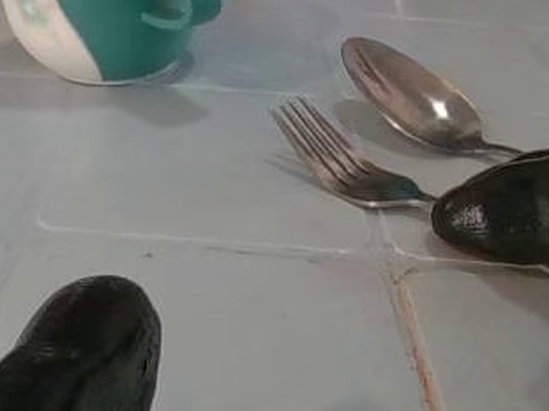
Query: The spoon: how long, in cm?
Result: Around 7.1 cm
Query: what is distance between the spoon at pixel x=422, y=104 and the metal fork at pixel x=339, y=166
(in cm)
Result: Around 4.3 cm
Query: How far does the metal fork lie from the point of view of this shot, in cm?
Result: Around 24.1 cm
